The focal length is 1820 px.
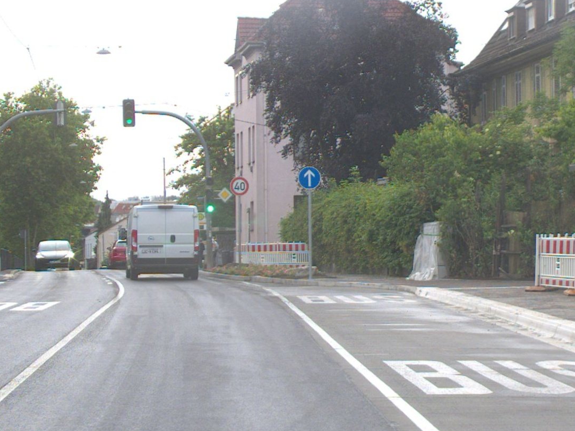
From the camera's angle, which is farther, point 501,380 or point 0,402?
point 501,380

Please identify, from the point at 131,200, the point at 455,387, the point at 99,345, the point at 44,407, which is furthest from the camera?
the point at 131,200

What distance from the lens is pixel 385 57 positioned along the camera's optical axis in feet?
220

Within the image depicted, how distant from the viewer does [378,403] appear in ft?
50.8

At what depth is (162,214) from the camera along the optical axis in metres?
53.1

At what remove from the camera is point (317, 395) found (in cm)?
1596

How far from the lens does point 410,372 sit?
18697mm

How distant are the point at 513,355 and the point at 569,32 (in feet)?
127

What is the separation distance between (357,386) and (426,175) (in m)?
29.9

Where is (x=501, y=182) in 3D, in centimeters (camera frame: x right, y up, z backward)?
(553, 84, -4690)

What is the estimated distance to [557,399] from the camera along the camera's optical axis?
15.8m

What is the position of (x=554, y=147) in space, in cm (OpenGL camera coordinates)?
(691, 175, -4701)

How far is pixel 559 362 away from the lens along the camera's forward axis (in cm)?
1990

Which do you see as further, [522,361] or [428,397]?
[522,361]

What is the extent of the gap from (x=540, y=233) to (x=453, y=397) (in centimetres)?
2678

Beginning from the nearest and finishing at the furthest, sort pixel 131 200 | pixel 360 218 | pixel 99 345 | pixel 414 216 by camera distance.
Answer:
pixel 99 345
pixel 414 216
pixel 131 200
pixel 360 218

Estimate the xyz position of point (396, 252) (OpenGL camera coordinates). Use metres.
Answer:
(3.04, -1.04, -50.58)

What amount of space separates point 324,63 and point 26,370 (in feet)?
162

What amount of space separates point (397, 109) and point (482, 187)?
2077cm

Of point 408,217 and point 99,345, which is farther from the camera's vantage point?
point 408,217

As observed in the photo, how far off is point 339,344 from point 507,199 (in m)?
21.6

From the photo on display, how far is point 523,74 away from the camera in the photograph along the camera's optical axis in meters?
66.3

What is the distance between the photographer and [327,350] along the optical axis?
72.2 ft
